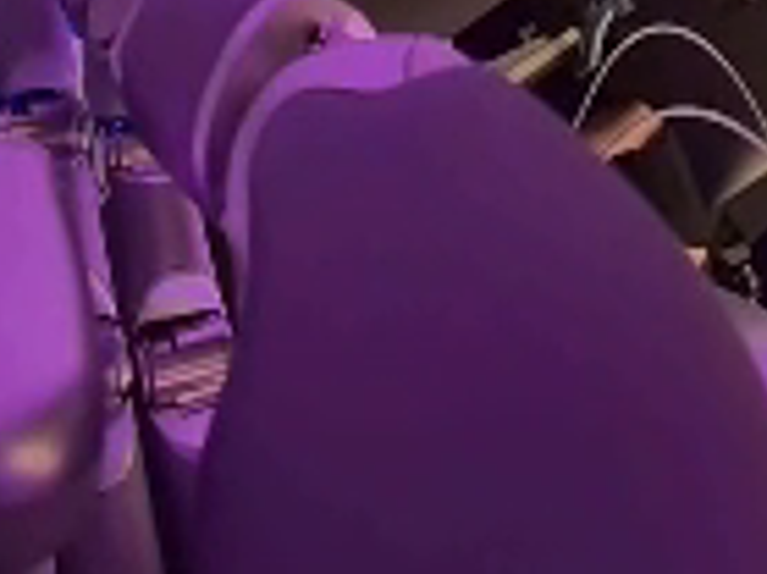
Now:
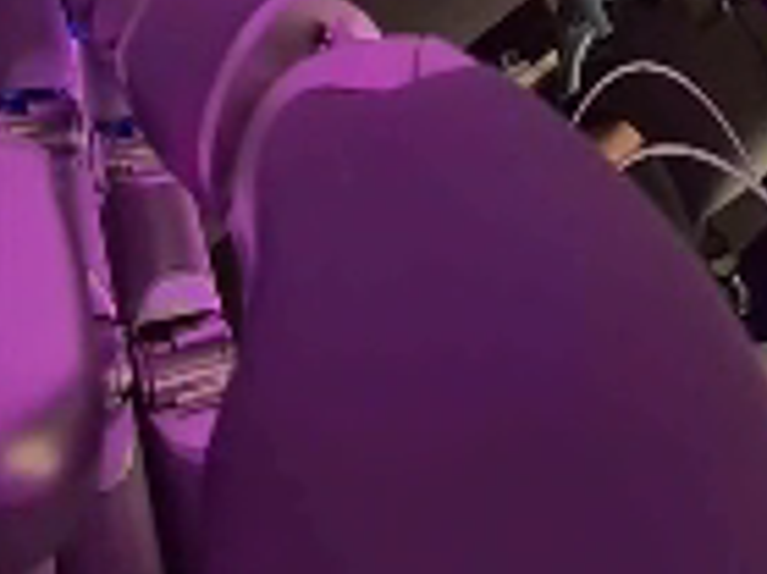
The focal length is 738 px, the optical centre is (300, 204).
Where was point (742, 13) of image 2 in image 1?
out of view
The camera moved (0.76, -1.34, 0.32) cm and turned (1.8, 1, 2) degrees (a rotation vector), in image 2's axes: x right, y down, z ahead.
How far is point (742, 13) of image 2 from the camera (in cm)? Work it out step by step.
Same point in image 1: out of view, so can't triangulate
Depth ≈ 132.7 cm
